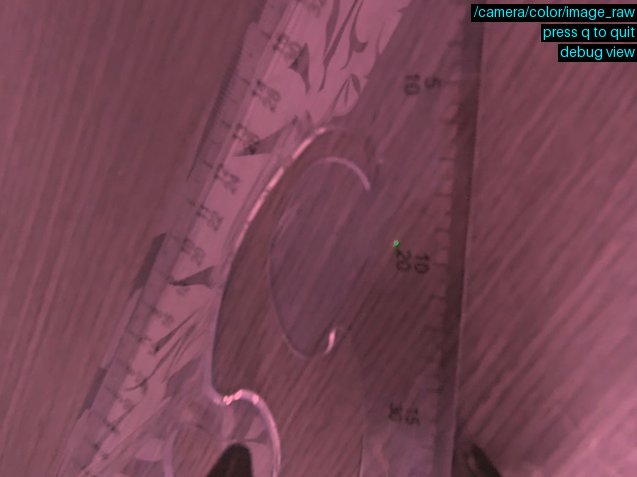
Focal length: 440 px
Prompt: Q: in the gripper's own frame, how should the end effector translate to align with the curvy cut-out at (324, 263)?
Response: 1.1 cm left, then 3.3 cm up.

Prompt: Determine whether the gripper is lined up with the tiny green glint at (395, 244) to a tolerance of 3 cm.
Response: No.

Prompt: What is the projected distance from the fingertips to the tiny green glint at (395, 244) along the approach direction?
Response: 2.0 cm.

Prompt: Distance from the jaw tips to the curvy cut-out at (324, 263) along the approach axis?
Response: 2.4 cm.

